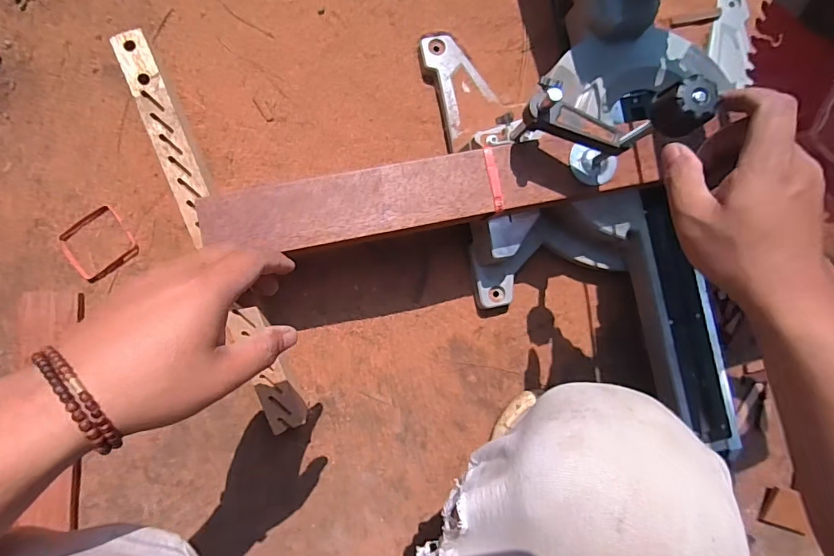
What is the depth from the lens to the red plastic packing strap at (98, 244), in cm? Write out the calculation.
Opposite edges: (71, 266), (127, 226)
Actual size across the line of sight ≈ 8.0 cm
Size in the image = √((127 − 71)² + (266 − 226)²) = 69 px
Focal length ≈ 460 px
Distance = focal length × actual size ÷ size in the image = 460 × 8.0 ÷ 69 = 53.3 cm
